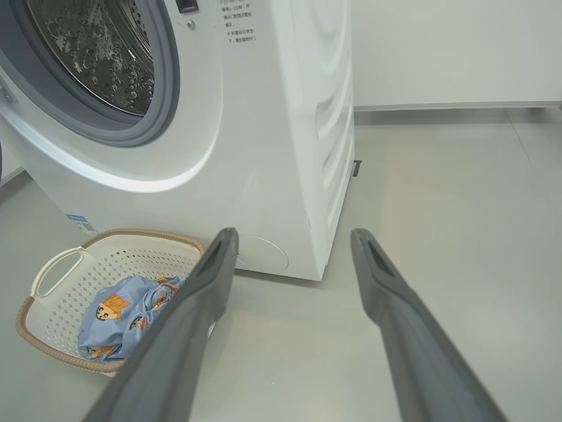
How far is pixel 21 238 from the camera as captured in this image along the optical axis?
0.870 m

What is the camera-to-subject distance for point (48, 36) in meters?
0.481

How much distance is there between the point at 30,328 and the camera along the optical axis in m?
0.423

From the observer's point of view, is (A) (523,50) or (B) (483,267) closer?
(B) (483,267)

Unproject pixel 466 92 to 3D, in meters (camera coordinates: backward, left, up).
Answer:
(-0.827, -0.530, 0.338)

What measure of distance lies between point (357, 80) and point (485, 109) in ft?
1.523

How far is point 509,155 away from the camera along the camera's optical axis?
29.72 inches

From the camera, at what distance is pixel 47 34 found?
1.572ft

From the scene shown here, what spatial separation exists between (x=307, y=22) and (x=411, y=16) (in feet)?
1.872

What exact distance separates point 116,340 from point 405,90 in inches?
37.79

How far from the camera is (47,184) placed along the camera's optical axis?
0.580 m

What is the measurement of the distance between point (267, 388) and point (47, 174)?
0.571 m

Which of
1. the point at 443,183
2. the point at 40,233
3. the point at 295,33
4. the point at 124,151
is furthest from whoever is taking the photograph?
the point at 40,233

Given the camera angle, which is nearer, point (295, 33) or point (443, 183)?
point (295, 33)

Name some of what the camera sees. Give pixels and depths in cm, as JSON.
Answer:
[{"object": "white wall panel", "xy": [465, 53], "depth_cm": 76.9}, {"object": "basket", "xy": [143, 258], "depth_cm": 57.4}]

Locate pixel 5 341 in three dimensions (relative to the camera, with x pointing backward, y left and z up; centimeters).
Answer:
(-57.2, 59.4, -28.1)

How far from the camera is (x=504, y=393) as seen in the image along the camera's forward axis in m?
0.355

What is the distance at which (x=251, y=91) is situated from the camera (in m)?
0.322
